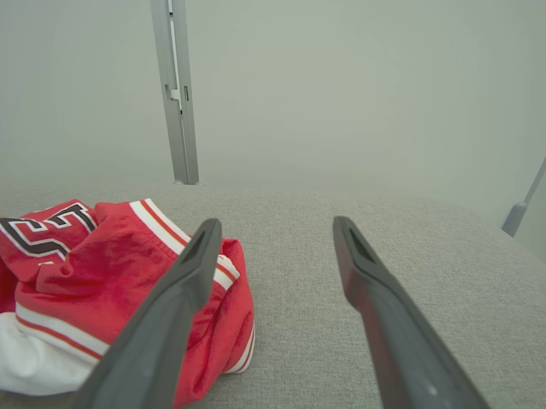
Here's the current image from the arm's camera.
Operator: Compute the depth of point <421, 44> in camera coordinates. [cm] No need to be exact. Format: JSON
Robot: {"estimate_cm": 65}
Operator: Of point <350, 373> and point <326, 105>, which one is farther from the camera? Format: JSON
Robot: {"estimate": "point <326, 105>"}
Operator: Determine whether point <404, 75> or point <74, 170> is closer to the camera. Format: JSON
Robot: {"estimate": "point <404, 75>"}
Operator: Report the depth value at point <483, 229>. [cm] No need to be exact. Format: JSON
Robot: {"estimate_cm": 43}
Operator: Report the depth value at point <239, 322>. [cm] No need to be exact. Format: JSON
Robot: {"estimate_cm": 20}
Operator: How far is point <421, 44> to point <326, 105>? [cm] No need to be exact. Format: JSON
Robot: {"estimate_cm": 25}
